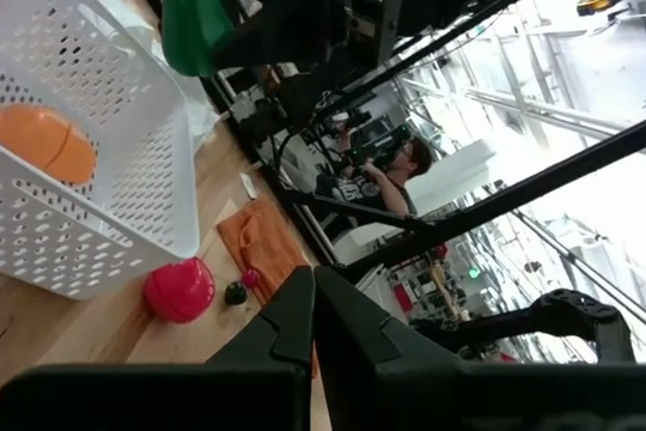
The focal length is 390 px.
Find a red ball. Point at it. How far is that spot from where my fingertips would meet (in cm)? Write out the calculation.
Where the fingertips would meet: at (319, 286), depth ~ 11.0 cm
Red ball: at (178, 289), depth ~ 29.4 cm
Forward = object depth - fingertip depth = 29.4 - 11.0 = 18.4 cm
Right of the fingertips ~ -9.0 cm
Down from the fingertips ~ 3.4 cm
Straight-line distance = sqrt(forward**2 + right**2 + down**2) = sqrt(18.4**2 + (-9.0)**2 + 3.4**2) = 20.8 cm
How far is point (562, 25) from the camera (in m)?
3.029
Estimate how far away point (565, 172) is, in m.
0.674
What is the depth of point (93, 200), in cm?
30.1
